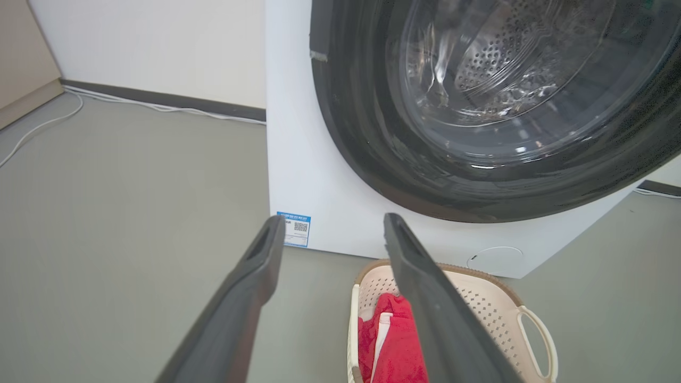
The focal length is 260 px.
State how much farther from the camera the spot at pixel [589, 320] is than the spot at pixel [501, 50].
23.3 centimeters

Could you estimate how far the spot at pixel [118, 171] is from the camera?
74.9 centimeters

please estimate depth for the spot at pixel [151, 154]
81.5 centimeters

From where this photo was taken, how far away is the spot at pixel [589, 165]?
34.8 centimeters

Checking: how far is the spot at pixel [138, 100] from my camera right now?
106.9 centimeters

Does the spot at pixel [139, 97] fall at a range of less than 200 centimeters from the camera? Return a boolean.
True

